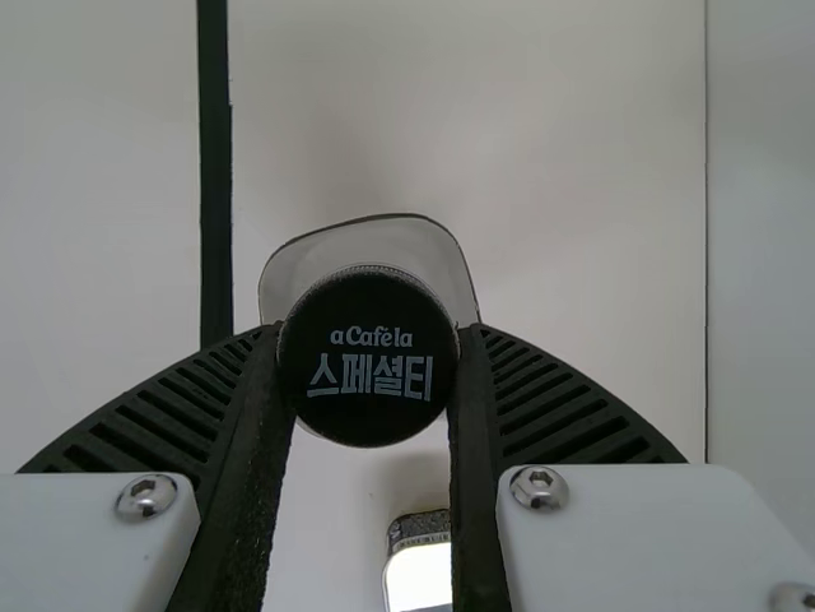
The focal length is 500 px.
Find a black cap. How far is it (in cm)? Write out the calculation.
Location: (369, 341)
Edge pixels: (368, 265), (368, 446)
Apparent size = 446 - 265 = 181 px
Actual size ≈ 3.9 cm
Distance from the camera = focal length × actual size / apparent size = 500 × 3.9 / 181 = 10.8 cm
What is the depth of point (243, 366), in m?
0.103
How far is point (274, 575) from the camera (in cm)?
30.6
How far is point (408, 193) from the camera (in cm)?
30.9
